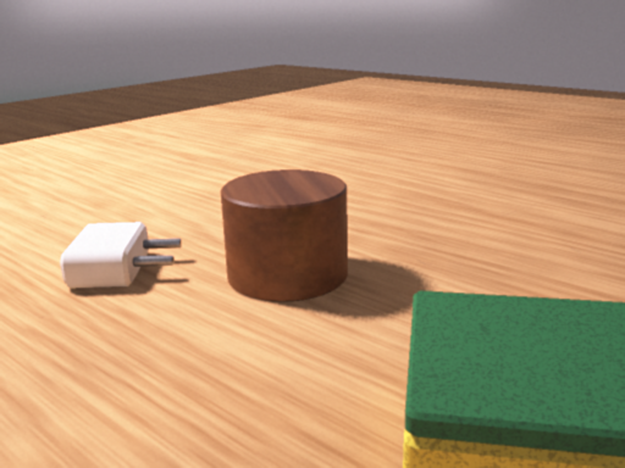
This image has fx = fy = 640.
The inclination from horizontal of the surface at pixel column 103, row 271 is 88°.
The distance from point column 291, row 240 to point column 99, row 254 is 78 mm.
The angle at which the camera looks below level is 21°.
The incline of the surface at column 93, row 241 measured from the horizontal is 0°.
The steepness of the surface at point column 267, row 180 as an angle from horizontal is 0°.
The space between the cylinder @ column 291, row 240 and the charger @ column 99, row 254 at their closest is 22 mm.
